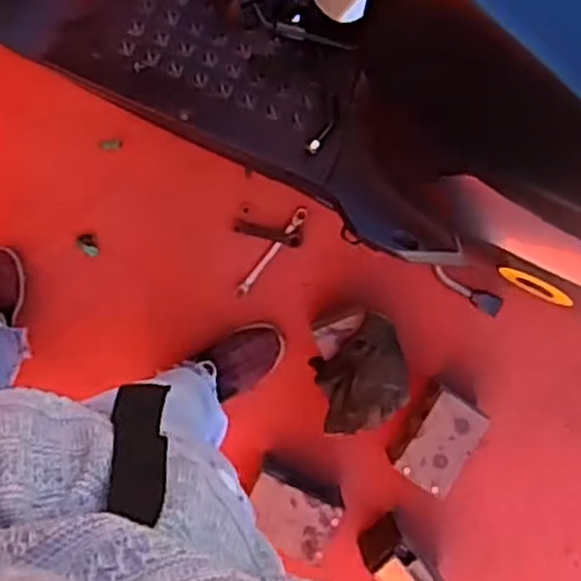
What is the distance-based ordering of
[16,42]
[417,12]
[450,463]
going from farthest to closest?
1. [450,463]
2. [16,42]
3. [417,12]

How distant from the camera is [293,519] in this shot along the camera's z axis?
4.032ft

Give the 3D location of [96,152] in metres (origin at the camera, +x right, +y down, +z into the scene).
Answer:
(-0.342, -0.249, 1.312)

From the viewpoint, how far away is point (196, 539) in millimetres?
427

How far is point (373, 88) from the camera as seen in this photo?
2.110 feet

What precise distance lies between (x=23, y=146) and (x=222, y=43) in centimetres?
55.3

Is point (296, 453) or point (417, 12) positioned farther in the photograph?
point (296, 453)

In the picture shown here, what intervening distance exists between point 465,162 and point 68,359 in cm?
87.5

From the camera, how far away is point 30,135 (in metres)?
1.316

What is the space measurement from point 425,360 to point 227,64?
2.121 ft

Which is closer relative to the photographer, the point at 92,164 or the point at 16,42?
the point at 16,42

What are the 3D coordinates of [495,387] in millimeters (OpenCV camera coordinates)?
(361, 164, 1301)

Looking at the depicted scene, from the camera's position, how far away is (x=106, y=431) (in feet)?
1.442

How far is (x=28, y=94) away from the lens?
4.262 ft

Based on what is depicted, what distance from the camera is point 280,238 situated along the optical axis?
4.252 ft

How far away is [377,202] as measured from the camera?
35.00 inches

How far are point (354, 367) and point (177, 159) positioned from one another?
476 millimetres

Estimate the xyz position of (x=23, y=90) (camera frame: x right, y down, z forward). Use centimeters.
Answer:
(-47.0, -35.7, 129.8)

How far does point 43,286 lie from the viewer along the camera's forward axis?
1.324 meters

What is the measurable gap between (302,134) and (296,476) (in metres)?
0.654

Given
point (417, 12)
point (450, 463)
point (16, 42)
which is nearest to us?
point (417, 12)

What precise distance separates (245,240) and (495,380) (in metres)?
0.502
